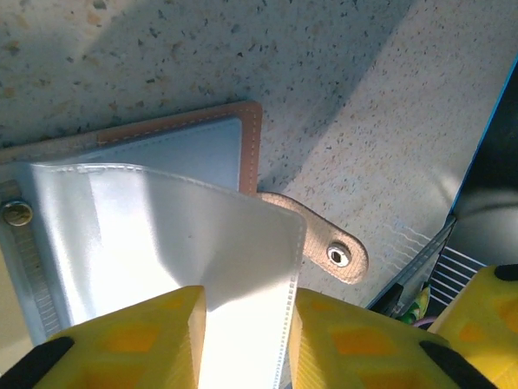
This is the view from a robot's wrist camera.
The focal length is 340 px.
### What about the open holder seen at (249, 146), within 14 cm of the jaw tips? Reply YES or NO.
YES

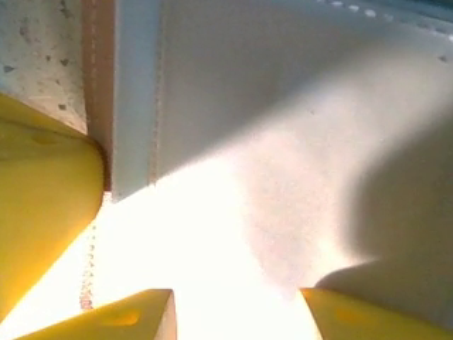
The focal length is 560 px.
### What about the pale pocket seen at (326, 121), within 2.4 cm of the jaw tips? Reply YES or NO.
NO

